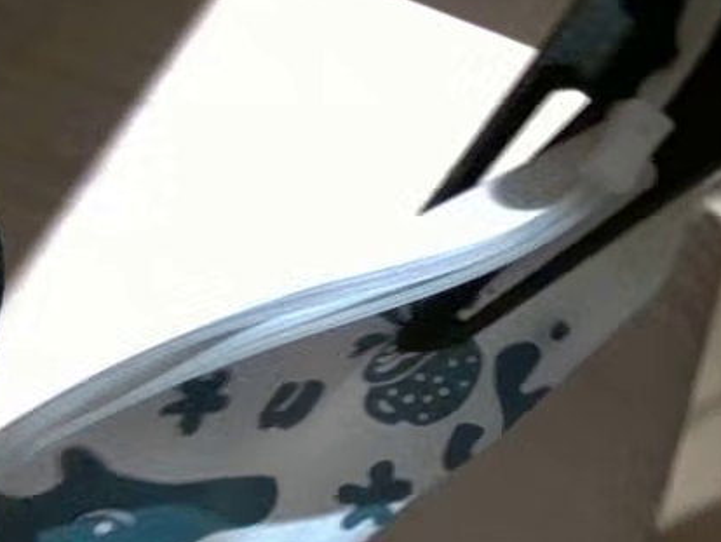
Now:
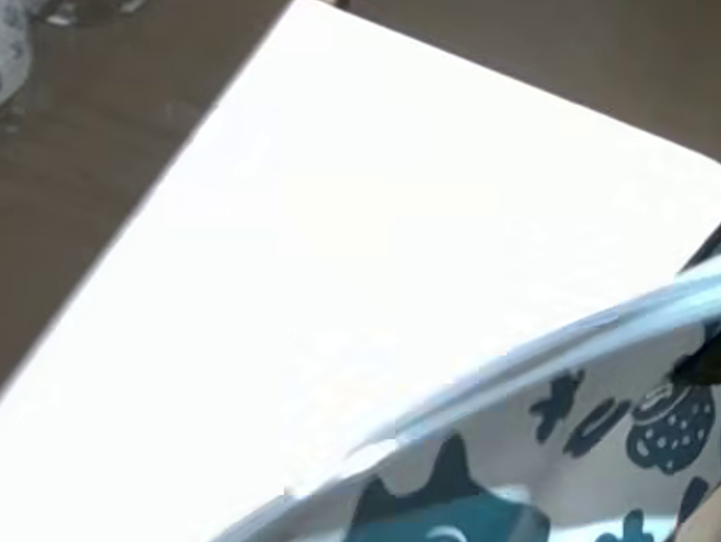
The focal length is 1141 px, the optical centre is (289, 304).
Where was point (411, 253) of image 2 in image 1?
[382, 217]
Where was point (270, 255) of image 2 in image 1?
[232, 222]
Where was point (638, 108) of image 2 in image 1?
hidden
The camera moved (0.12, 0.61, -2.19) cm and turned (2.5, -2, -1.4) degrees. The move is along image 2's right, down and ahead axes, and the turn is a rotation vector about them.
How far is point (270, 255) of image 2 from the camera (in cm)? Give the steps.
In image 1: (232, 222)
Lens distortion: small
With the camera's turn undone = (232, 222) rotated by (-2.5, 2, 1.4) degrees = (273, 271)
Disparity in y = 271 - 255 = 16 px
Pixels from centre = 271 - 304 = -33 px
Depth = (focal length * move down - pixels from centre * move ahead) / disparity = (1141 * 0.61 - (-33) * (-2.19)) / 16 = (696.01 - 72.27) / 16 = 623.74 / 16 = 39.0 cm
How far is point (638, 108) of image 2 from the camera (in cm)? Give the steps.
In image 1: hidden, so can't triangulate
Depth ~ 158.3 cm
